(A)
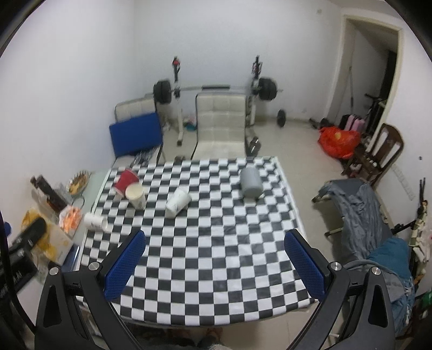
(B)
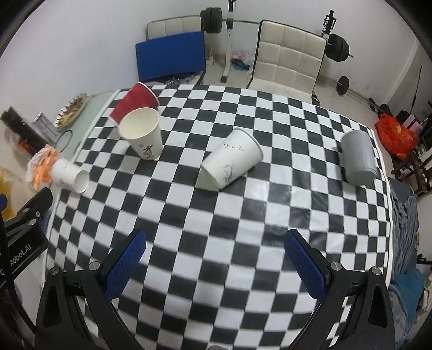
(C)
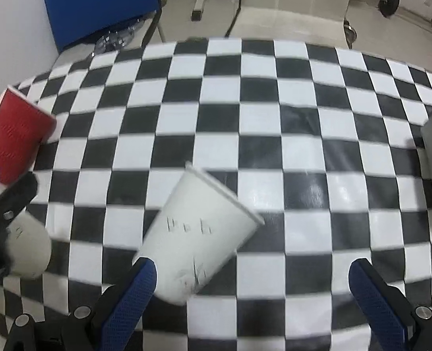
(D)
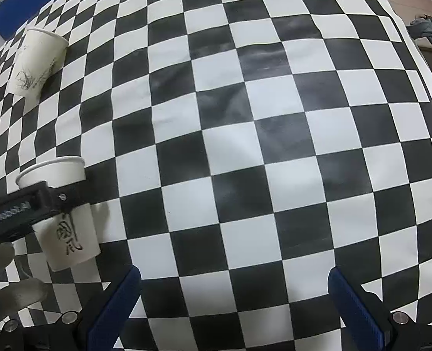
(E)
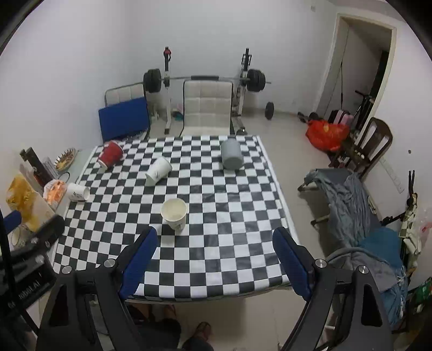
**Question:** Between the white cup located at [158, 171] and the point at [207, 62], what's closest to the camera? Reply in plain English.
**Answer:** The white cup located at [158, 171] is nearer.

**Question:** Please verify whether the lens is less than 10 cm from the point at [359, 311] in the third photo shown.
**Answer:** No

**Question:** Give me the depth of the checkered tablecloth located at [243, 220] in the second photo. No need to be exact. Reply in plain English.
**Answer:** Roughly 27 cm.

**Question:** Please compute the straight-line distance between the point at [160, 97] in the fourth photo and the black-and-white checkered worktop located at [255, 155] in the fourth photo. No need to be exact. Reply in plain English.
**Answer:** Approximately 10 cm.

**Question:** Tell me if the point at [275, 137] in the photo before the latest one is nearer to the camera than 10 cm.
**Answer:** No

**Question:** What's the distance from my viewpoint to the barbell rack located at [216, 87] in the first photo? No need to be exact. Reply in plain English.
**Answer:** Looks like 179 cm.

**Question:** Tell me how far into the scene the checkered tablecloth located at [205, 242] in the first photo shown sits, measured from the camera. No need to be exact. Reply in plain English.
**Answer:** Roughly 54 cm.

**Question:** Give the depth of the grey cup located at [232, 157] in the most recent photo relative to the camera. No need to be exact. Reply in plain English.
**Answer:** 63 cm, roughly.

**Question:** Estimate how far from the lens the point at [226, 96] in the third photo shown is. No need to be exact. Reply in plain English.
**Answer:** About 26 cm.

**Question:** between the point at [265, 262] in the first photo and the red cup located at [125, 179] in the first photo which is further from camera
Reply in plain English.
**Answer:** I'd go with the red cup located at [125, 179] in the first photo.

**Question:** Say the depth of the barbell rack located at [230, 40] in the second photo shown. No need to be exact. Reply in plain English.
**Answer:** Its depth is about 140 cm.

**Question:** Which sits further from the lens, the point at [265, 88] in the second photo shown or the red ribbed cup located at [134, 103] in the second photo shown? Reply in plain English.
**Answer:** The point at [265, 88] in the second photo shown.

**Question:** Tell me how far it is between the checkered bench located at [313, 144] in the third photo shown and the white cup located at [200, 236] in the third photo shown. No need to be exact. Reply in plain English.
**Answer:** About 15 cm.

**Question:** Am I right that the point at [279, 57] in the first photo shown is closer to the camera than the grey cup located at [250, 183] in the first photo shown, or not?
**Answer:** No

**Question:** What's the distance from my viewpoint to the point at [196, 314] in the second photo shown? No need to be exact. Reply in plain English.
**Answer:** It's roughly 21 cm from the lens.

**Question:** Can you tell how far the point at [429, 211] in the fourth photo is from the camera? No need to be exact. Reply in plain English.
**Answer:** It's 16 cm away.

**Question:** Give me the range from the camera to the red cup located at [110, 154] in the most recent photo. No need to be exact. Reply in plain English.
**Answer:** Looks like 63 cm.

